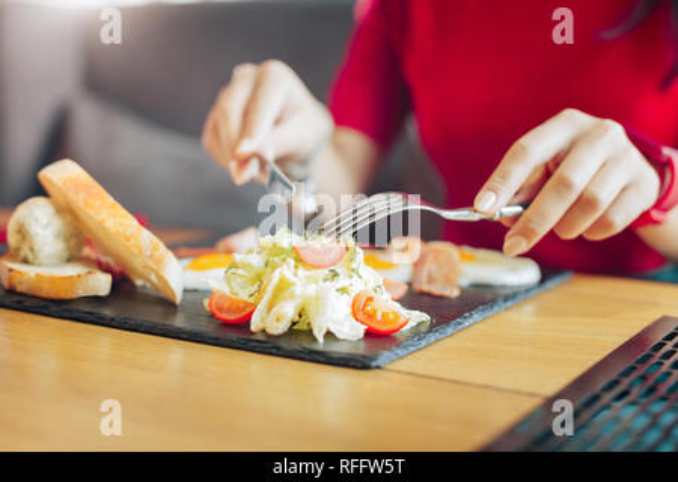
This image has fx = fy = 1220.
Input: Quick sanity check: the fork at [400, 205] more than 200 centimetres out from the camera? Write 1 for yes and 0 for no.
Output: 0
Input: Which one is farther, camera-wise: the spot at [241, 169] or the cherry tomato at [377, 314]?
Output: spot at [241, 169]
Input: Tell me how far into the scene the baguette slice at [113, 228] sits, measured from the camera. (in cm) Number only.
Output: 83.7
Input: I need to know if the salad at [308, 289] is closer than 150 centimetres to the camera. Write 1 for yes and 0 for no.
Output: 1
Input: What's the range from the camera to the spot at [672, 173] in cm? Number only.
Output: 89.9
Input: Need the farther of the spot at [347, 342] and the spot at [514, 65] from the camera.
Output: spot at [514, 65]
Input: Report the point-to-point distance between the baguette slice at [113, 228] and the cherry tomato at [377, 314]. (in cm) Number only.
Output: 20.4
